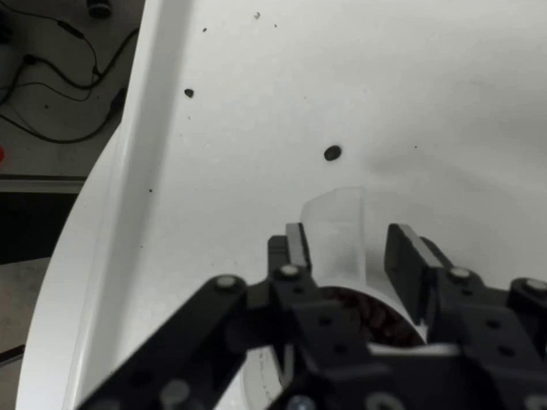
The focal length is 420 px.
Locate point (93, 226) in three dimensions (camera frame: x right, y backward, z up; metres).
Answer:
(-0.133, -0.312, -0.016)

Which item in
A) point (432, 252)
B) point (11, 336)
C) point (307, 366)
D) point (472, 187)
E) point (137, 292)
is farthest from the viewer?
point (11, 336)

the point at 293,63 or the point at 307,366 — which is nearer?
the point at 307,366

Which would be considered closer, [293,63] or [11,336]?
[293,63]

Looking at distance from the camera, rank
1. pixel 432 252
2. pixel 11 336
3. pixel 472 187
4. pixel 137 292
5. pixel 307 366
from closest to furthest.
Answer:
pixel 307 366 < pixel 432 252 < pixel 472 187 < pixel 137 292 < pixel 11 336

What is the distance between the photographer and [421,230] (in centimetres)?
24.4

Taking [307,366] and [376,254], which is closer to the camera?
[307,366]

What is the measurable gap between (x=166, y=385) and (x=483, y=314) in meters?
0.074

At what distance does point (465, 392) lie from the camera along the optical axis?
3.42 inches

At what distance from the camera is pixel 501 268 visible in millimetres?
232

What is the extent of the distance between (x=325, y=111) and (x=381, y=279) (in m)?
0.106

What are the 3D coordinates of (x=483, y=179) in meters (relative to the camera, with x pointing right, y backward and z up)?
(0.115, -0.234, 0.014)

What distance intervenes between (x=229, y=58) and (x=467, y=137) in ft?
0.501

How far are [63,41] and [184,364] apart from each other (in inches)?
56.69

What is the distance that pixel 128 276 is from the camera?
29.3 centimetres

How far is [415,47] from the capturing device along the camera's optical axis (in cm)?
24.4

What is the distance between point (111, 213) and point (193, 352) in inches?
7.93

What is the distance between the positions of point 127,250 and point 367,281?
16.1cm

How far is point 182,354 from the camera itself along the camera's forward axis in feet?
0.305

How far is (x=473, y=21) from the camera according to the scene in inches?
9.25

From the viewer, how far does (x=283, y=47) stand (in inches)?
10.45

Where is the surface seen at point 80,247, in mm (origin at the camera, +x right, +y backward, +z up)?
(-145, -316, -32)

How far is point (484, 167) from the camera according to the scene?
23.4 centimetres
